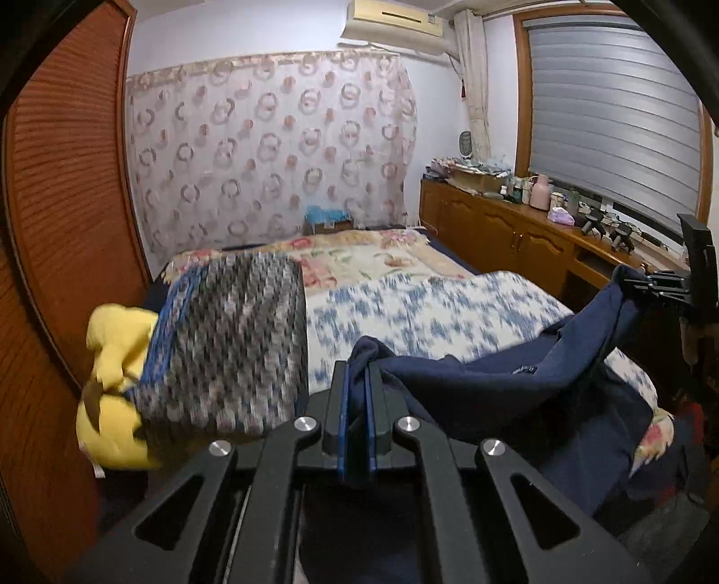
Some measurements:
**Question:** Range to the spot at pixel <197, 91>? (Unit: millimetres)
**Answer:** About 1282 millimetres.

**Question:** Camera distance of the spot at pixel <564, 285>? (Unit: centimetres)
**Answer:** About 116.6 centimetres.

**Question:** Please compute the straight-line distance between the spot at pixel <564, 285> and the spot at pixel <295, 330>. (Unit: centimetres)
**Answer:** About 145.0 centimetres.

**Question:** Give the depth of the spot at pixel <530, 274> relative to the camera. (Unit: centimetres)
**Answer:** About 138.3 centimetres.

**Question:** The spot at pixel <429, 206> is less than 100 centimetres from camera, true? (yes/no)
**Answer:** No.

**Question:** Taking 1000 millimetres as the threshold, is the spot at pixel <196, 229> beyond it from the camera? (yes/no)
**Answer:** Yes.

